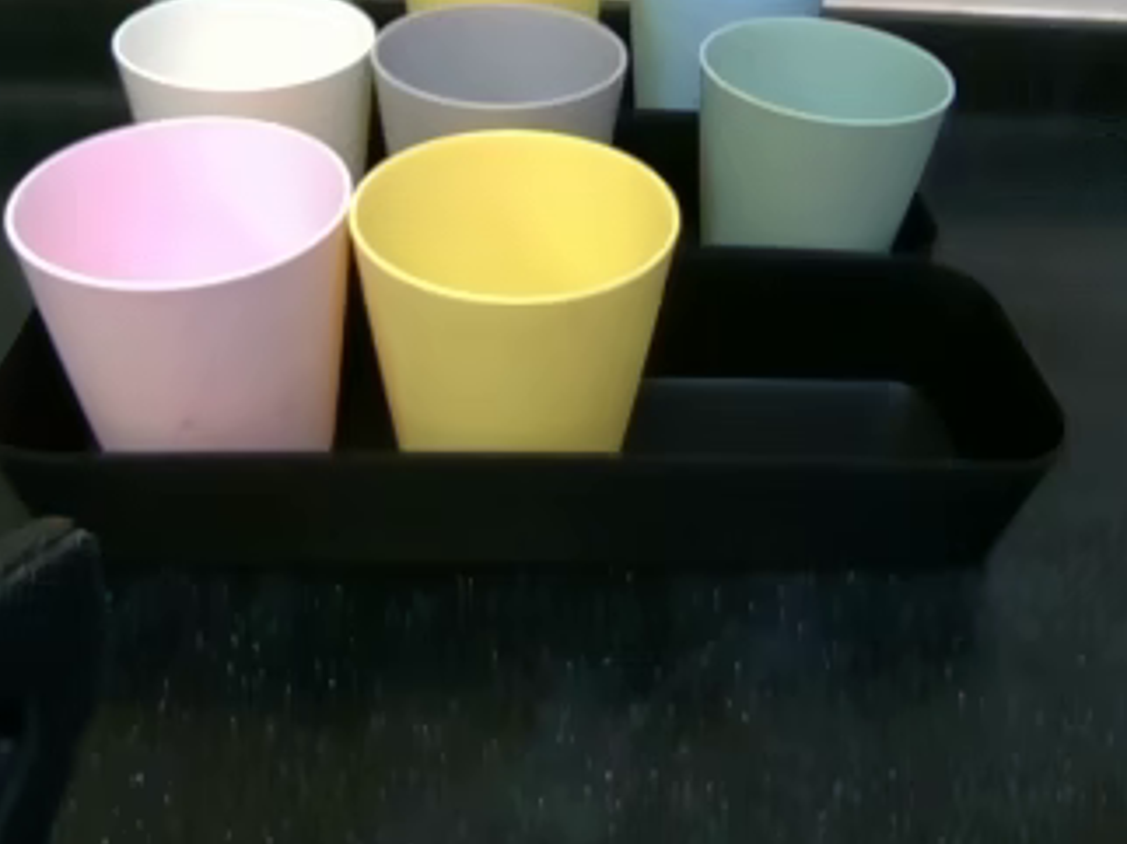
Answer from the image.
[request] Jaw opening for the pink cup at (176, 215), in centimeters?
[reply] 6.5 cm
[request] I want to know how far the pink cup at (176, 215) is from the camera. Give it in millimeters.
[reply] 280 mm
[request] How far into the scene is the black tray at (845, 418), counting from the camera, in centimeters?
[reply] 34.0 cm
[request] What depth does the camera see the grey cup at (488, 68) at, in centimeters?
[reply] 36.9 cm
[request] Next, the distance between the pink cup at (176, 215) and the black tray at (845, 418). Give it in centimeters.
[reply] 19.7 cm
